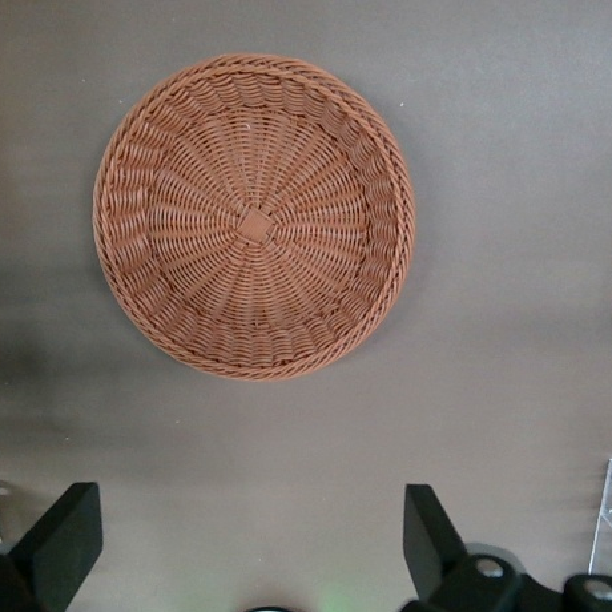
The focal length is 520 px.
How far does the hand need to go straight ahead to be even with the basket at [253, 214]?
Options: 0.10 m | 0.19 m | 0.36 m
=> 0.36 m
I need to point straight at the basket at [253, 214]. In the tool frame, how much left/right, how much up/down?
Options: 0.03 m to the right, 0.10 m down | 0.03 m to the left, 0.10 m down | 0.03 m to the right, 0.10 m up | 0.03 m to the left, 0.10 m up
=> 0.03 m to the left, 0.10 m up
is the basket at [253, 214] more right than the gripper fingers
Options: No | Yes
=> No
